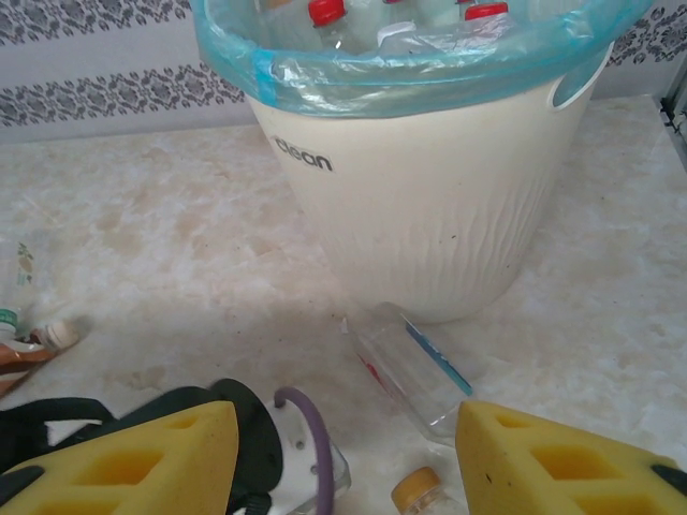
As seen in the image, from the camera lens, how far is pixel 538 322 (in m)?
0.413

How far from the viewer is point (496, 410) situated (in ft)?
0.274

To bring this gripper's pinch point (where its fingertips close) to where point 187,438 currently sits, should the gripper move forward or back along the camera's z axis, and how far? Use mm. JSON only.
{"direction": "back", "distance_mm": 21}

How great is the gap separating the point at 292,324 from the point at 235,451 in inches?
14.51

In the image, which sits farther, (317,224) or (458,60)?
(317,224)

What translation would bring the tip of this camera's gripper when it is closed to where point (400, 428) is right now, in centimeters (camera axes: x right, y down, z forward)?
(5.1, 11.5, 28.6)

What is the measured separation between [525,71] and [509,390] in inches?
11.41

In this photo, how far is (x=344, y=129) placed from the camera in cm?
22.1

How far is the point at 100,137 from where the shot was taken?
0.748 meters

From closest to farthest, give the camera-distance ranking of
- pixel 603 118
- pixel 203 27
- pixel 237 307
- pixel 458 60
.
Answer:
1. pixel 458 60
2. pixel 203 27
3. pixel 237 307
4. pixel 603 118

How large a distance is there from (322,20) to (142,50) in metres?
0.389

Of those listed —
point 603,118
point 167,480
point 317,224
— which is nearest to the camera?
point 167,480

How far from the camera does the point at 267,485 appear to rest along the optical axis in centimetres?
18.6

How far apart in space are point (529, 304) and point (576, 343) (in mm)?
56

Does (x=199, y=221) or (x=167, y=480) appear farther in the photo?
(x=199, y=221)

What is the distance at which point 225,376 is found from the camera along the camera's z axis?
1.444 ft

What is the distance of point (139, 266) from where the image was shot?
55.2 centimetres

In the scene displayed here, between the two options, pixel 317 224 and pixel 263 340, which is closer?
pixel 317 224

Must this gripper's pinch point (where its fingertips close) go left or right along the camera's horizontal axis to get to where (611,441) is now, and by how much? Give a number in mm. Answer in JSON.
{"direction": "right", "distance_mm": 45}

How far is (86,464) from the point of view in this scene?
65mm

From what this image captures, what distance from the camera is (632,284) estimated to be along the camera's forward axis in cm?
41.7

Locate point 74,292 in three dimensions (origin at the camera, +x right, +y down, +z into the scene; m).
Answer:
(-0.352, 0.040, 0.547)

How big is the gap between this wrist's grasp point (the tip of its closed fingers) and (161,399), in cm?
11.6

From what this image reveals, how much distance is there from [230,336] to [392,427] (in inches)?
7.93

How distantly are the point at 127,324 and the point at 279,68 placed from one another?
413mm

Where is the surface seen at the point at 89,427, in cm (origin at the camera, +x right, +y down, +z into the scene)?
(-11.6, 7.5, 19.0)

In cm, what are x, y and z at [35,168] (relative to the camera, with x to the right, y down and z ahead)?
(-53.6, -16.2, 72.8)
